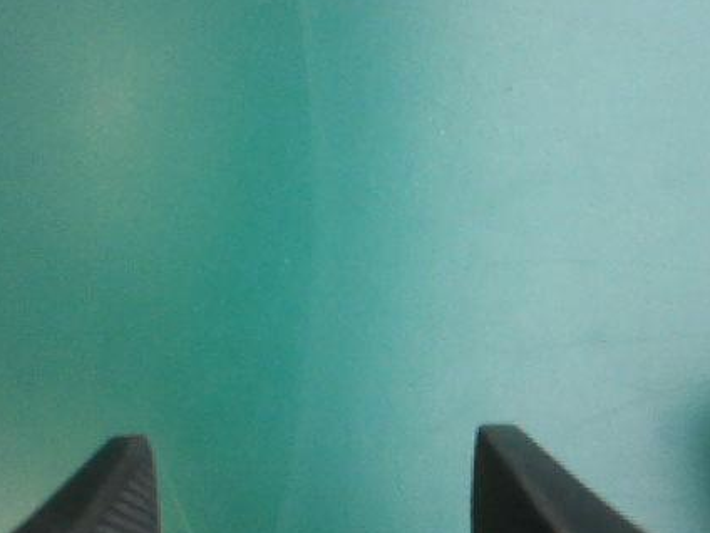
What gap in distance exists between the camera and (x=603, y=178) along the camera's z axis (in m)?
0.321

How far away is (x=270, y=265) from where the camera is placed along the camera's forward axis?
30.8cm

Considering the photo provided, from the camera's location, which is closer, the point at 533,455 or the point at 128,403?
the point at 533,455

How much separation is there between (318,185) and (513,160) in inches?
2.96

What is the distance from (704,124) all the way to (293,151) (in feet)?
0.517

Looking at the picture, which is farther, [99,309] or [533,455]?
[99,309]

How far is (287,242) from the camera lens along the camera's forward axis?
12.25 inches

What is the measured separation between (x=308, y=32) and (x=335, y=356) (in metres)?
0.137

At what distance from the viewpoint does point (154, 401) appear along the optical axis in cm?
29.1

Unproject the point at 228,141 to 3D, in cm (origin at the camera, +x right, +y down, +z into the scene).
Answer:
(-5.0, -4.9, 32.5)

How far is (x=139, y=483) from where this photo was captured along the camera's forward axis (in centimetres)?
10.7

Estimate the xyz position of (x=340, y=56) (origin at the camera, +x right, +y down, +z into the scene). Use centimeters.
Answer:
(-0.6, -8.6, 33.8)

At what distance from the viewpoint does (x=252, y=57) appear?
0.338 meters

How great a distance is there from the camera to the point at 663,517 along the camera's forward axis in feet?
0.922

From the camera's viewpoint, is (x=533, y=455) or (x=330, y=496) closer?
(x=533, y=455)

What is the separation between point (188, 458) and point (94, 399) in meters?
0.040

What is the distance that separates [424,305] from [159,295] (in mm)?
98

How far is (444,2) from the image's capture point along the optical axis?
34.7 cm

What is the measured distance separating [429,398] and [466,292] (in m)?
0.042

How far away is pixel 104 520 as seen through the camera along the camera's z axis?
92mm

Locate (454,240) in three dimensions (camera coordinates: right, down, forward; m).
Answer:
(0.037, -0.010, 0.312)
